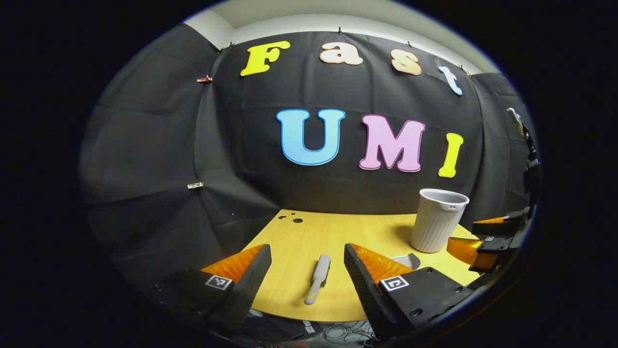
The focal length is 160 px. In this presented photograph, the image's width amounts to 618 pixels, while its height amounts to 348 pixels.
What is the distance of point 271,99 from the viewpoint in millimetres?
629

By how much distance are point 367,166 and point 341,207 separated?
25.8 cm

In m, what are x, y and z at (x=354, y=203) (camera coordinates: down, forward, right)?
(0.150, 0.723, 0.227)

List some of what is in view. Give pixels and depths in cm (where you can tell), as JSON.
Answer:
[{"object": "yellow wood-grain desktop", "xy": [338, 232], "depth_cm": 61.5}, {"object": "grey dustpan", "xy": [404, 261]}, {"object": "ribbed grey garbage bin", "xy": [436, 220], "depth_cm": 37.2}, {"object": "small broom", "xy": [317, 278]}]

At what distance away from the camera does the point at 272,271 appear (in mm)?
371

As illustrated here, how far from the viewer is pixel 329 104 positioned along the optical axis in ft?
1.921

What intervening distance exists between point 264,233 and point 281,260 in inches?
7.87

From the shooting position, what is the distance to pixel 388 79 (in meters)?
0.490

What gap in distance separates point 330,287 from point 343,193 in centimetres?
48.4

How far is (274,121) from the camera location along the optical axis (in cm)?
65.5

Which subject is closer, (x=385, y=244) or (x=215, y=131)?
(x=385, y=244)

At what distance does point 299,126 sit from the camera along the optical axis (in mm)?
638

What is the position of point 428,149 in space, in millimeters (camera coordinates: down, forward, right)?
(-153, 575, 584)

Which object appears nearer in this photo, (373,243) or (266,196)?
(373,243)

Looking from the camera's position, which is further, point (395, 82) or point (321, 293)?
point (395, 82)

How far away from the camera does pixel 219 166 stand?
736 millimetres

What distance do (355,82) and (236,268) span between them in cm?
74.4

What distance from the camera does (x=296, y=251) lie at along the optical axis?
1.598ft
